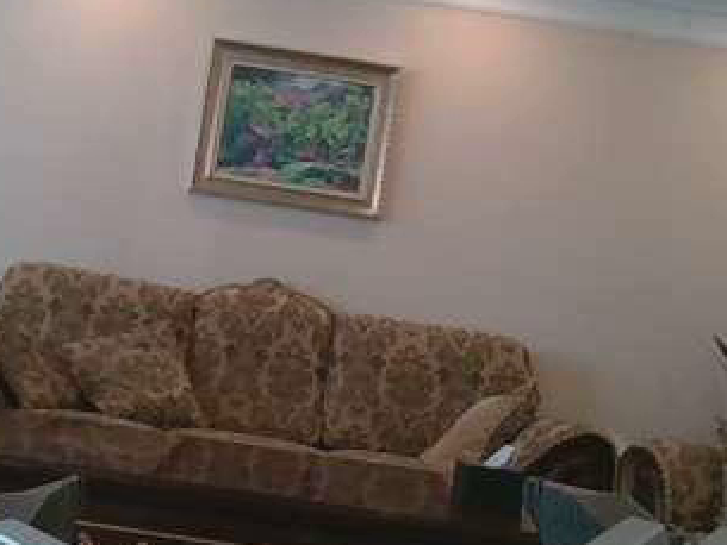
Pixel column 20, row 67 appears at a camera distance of 359 centimeters.
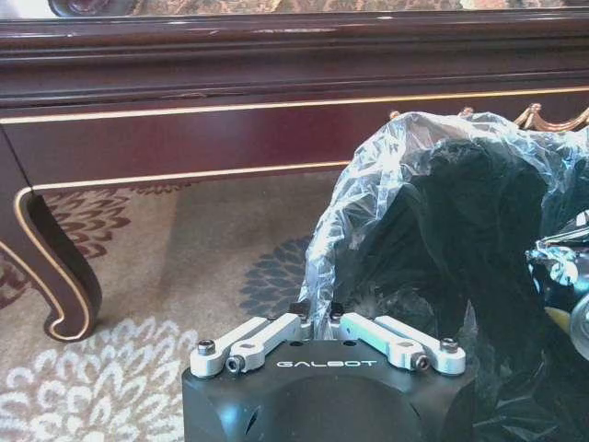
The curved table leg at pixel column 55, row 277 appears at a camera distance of 59 centimeters.
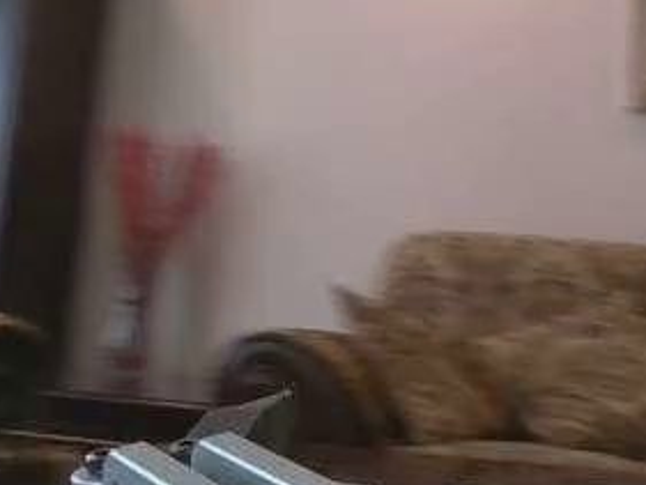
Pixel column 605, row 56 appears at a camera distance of 244 centimeters.
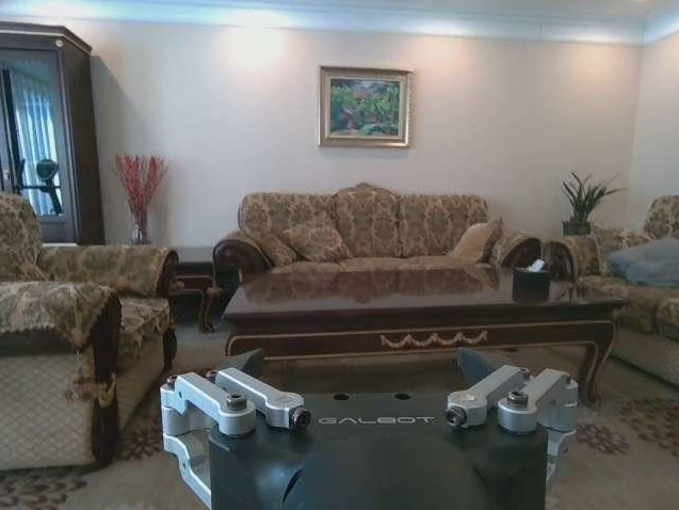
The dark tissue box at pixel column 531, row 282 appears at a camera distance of 187 centimeters.
